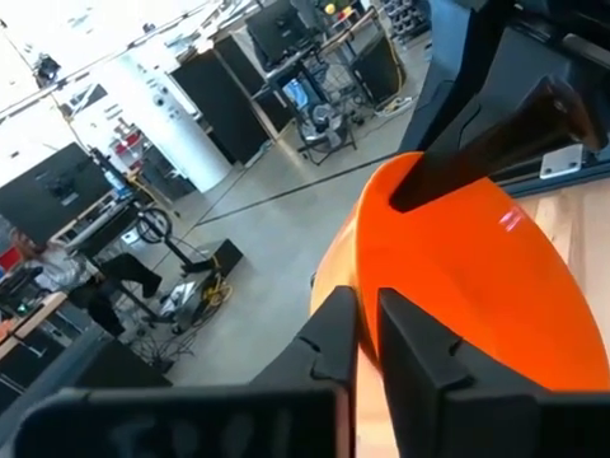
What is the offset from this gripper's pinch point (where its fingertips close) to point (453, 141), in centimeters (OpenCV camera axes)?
(3.6, -5.2, 3.8)

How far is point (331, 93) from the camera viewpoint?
4759 millimetres

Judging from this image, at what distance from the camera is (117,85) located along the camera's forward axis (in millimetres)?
5217

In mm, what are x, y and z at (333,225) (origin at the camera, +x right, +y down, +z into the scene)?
(223, -23, 3132)

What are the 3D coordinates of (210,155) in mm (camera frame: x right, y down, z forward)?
(-1295, -1008, 5800)

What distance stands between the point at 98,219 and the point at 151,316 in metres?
0.88

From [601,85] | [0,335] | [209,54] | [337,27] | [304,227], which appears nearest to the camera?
[601,85]

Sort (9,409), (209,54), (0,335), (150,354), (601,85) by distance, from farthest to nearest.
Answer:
(209,54), (150,354), (0,335), (9,409), (601,85)

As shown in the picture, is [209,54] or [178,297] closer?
[178,297]

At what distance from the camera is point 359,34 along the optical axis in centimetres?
455.0

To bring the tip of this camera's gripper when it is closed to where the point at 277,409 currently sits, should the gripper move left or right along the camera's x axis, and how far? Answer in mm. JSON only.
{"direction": "left", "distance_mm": 20}

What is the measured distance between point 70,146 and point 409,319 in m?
3.50

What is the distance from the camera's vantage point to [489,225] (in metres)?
0.17

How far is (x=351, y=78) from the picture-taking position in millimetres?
4672

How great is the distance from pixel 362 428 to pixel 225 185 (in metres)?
5.88

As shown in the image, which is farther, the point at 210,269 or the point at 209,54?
the point at 209,54

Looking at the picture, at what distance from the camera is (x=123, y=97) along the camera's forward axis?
207.50 inches

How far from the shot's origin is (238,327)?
9.208 ft

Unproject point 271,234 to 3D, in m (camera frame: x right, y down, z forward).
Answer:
(-0.297, 0.053, 3.766)

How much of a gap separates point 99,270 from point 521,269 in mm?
3634

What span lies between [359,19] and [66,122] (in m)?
3.51

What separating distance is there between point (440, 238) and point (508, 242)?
0.097 feet

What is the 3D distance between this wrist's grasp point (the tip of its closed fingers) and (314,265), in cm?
275.1

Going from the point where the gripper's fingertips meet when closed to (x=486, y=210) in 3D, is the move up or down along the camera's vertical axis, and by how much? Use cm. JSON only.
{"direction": "up", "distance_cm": 2.8}

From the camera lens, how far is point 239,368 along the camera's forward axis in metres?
2.44

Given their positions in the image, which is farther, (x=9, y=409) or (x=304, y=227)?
(x=304, y=227)

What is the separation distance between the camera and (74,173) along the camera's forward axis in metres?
3.05
